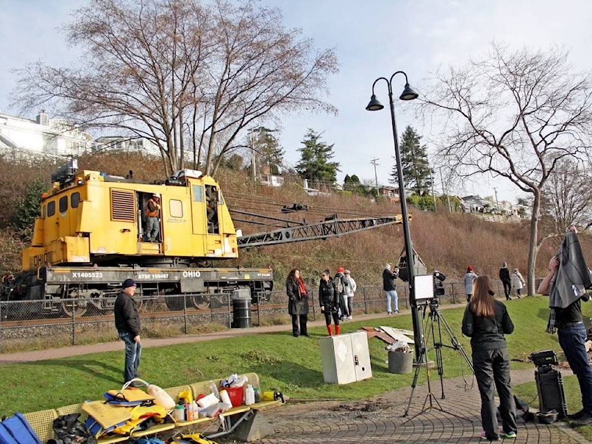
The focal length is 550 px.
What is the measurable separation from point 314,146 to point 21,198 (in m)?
39.5

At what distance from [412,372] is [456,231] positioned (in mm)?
40354

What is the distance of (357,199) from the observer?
168ft

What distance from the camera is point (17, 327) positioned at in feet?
40.7

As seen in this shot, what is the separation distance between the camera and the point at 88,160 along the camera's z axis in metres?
32.1

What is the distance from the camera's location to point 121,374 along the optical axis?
33.4ft

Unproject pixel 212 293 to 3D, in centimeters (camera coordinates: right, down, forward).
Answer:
(-270, 229, 1778)

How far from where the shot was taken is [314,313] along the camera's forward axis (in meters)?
19.8

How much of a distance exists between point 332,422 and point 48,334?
25.8 ft

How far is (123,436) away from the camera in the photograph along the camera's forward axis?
20.2 ft

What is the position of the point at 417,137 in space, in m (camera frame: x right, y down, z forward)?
(15.98, -11.18, 71.98)

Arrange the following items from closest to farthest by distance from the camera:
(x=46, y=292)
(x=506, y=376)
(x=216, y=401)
(x=506, y=376)
(x=216, y=401)
(x=46, y=292)

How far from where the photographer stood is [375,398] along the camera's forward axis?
10.1 meters

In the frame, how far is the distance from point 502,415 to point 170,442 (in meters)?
3.87

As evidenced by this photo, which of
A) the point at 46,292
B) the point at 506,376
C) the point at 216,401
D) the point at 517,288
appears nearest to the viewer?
the point at 506,376

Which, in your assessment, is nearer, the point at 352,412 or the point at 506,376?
the point at 506,376

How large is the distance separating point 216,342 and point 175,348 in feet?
4.05

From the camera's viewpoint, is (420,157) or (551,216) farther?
(420,157)

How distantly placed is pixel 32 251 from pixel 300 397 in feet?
34.7

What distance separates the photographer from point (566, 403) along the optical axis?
290 inches

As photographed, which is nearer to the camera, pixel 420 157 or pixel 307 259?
pixel 307 259

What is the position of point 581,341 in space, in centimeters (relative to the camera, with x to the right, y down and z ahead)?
(353, 148, 671)

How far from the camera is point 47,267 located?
14572mm
